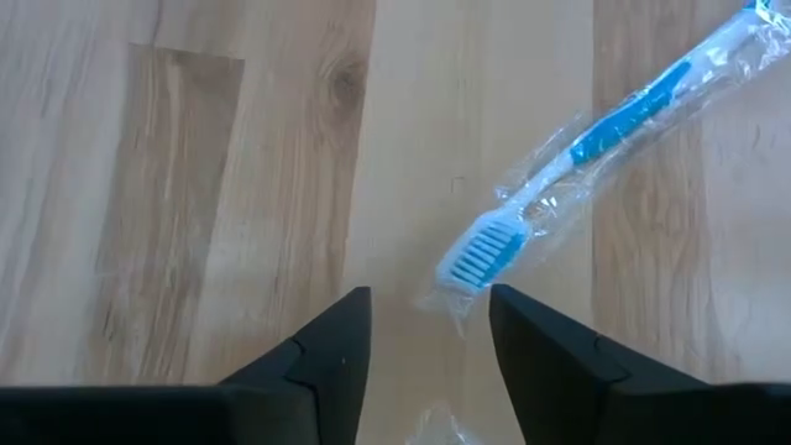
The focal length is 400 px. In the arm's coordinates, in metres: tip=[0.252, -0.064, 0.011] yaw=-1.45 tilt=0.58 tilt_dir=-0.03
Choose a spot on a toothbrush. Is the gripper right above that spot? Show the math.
Toothbrush: pixel (482, 254)
Spot straight below the gripper: (421, 300)
Error right in the picture ≈ 0.020 m
Error up in the picture ≈ 0.015 m
Picture right, in the arm's axes = (cos(yaw), sin(yaw)) = (cos(-1.45), sin(-1.45)) = (0.121, -0.993)
Picture up, in the arm's axes = (-sin(yaw), cos(yaw)) = (0.993, 0.121)
Move = error right · picture right + error up · picture up = 0.020 · (0.121, -0.993) + 0.015 · (0.993, 0.121) = (0.017, -0.018) m
Target = tip + move = (0.252, -0.064) + (0.017, -0.018) = (0.269, -0.082) m
Distance to move = √(0.017² + (-0.018)²) = 0.025 m
Lined up (within 0.02 m)? 0.025 ≥ 0.02, so no
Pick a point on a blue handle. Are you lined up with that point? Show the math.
Blue handle: pixel (616, 127)
Spot straight below the gripper: (421, 300)
Error right in the picture ≈ 0.075 m
Error up in the picture ≈ 0.063 m
Picture right, in the arm's axes = (cos(yaw), sin(yaw)) = (cos(-1.45), sin(-1.45)) = (0.121, -0.993)
Picture up, in the arm's axes = (-sin(yaw), cos(yaw)) = (0.993, 0.121)
Move = error right · picture right + error up · picture up = 0.075 · (0.121, -0.993) + 0.063 · (0.993, 0.121) = (0.072, -0.067) m
Target = tip + move = (0.252, -0.064) + (0.072, -0.067) = (0.324, -0.131) m
Distance to move = √(0.072² + (-0.067)²) = 0.098 m
Lined up (within 0.02 m)? 0.098 ≥ 0.02, so no
